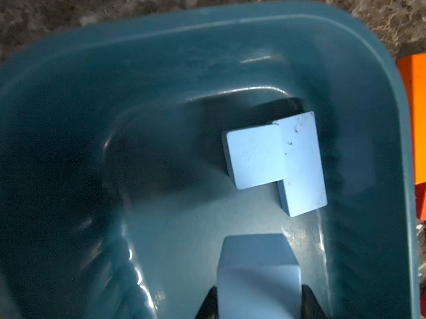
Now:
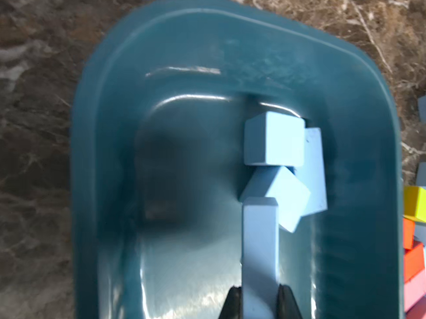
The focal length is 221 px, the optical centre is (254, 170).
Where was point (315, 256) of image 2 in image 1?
[325, 242]
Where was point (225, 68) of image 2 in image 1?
[156, 77]
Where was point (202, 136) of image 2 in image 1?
[172, 146]
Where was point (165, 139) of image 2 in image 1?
[134, 159]
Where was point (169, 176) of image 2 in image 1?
[147, 193]
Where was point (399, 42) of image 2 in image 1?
out of view
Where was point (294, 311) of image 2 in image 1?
on the gripper
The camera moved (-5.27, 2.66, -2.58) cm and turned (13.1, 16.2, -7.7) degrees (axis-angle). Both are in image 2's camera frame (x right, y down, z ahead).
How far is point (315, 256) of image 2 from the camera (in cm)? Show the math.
In image 1: (325, 242)
Lens distortion: small, but non-square pixels can throw off triangulation
Depth by eye ~ 18.1 cm
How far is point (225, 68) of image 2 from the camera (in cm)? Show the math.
In image 1: (156, 77)
Lens distortion: small, but non-square pixels can throw off triangulation
Depth by eye ~ 12.1 cm
